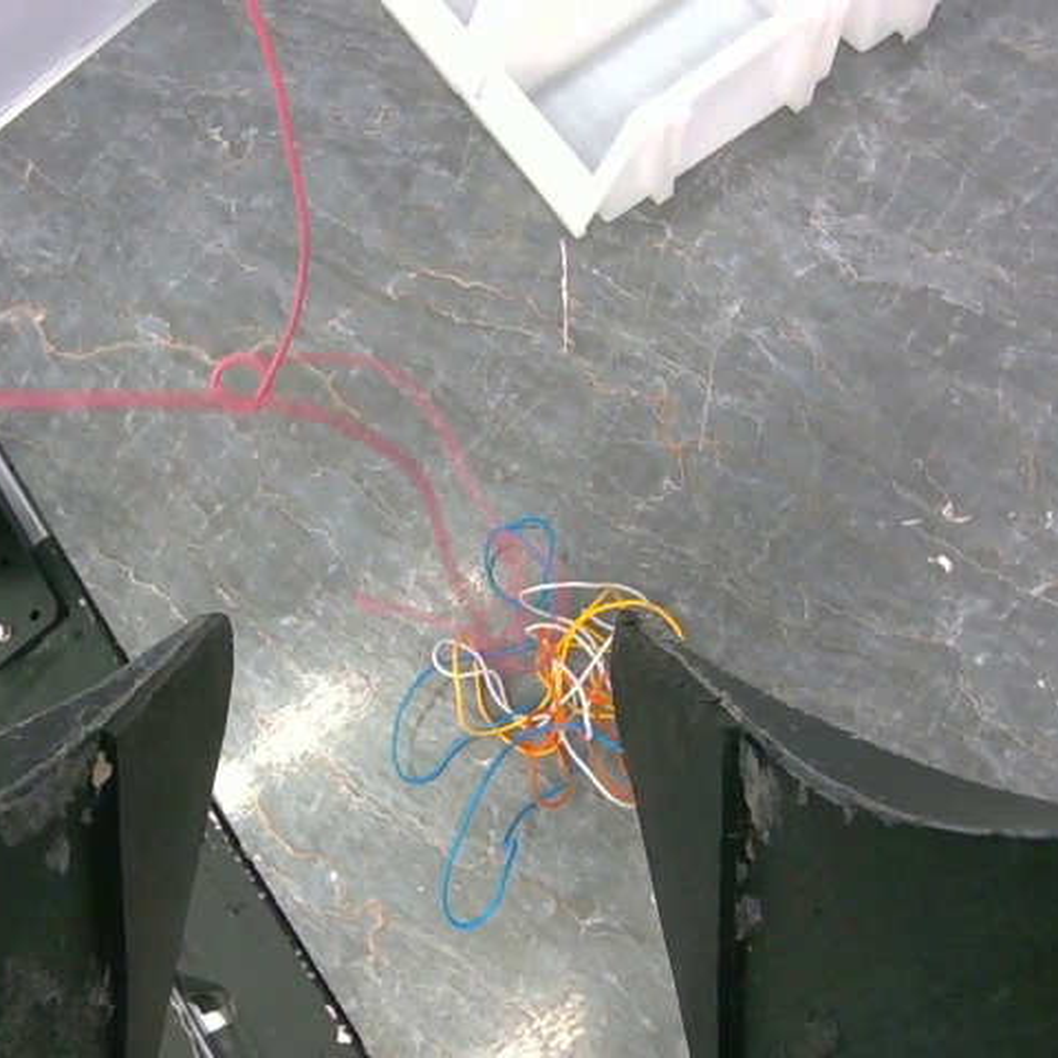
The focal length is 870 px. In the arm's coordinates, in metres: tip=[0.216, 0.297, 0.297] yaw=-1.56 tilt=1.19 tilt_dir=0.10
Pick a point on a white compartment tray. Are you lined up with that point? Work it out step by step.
White compartment tray: at (607, 98)
Spot straight below the gripper: (548, 736)
Gap right in the image ≈ 0.053 m
Gap up in the image ≈ 0.356 m
Image right, in the arm's axes = (cos(yaw), sin(yaw)) = (cos(-1.56), sin(-1.56)) = (0.011, -1.000)
Image up, in the arm's axes = (-sin(yaw), cos(yaw)) = (1.000, 0.011)
Move = gap right × image right + gap up × image up = 0.053 × (0.011, -1.000) + 0.356 × (1.000, 0.011) = (0.357, -0.049) m
Target = tip + move = (0.216, 0.297) + (0.357, -0.049) = (0.573, 0.248) m
Length of the move = √(0.357² + (-0.049)²) = 0.360 m
Lined up (within 0.02 m)? 0.360 ≥ 0.02, so no
